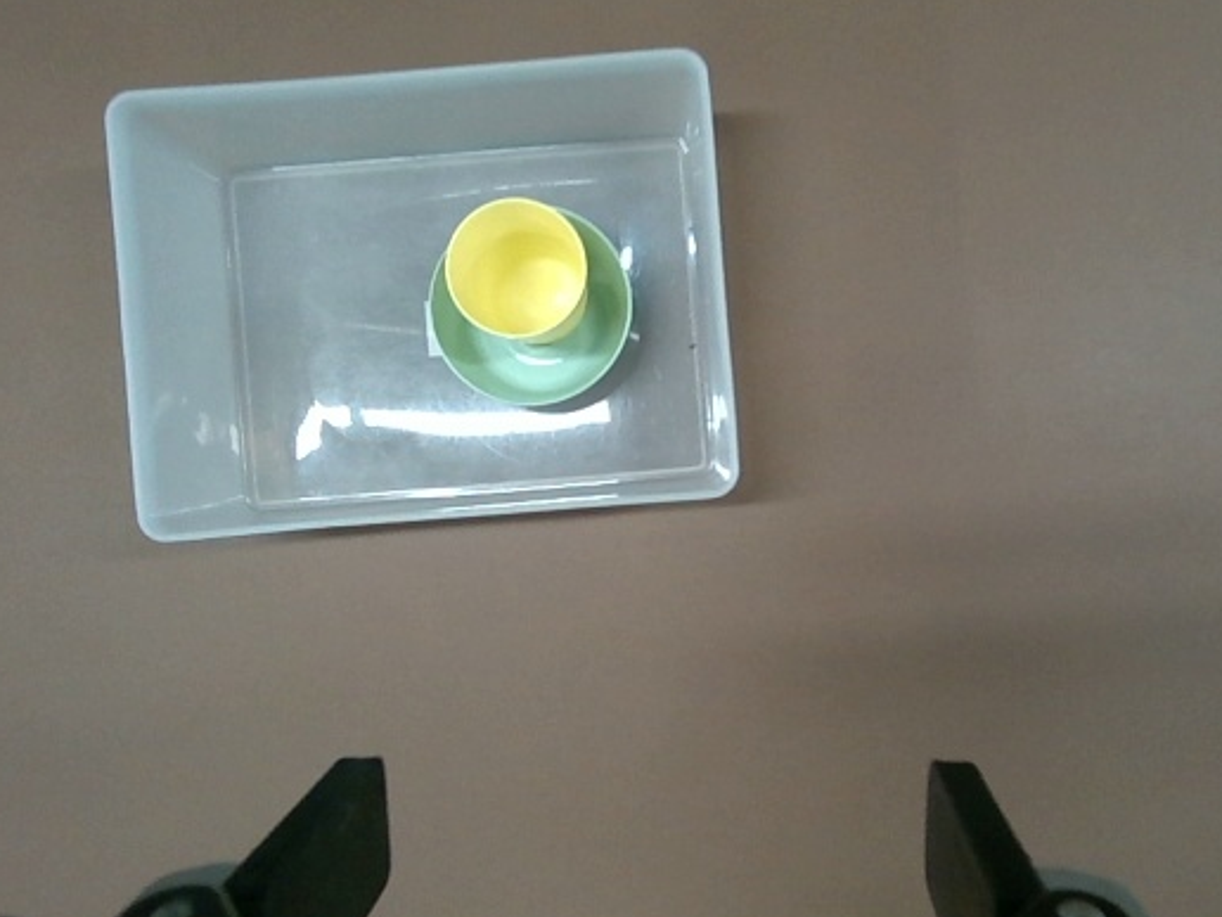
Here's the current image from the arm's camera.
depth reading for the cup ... 49.3 centimetres
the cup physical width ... 7.2 centimetres
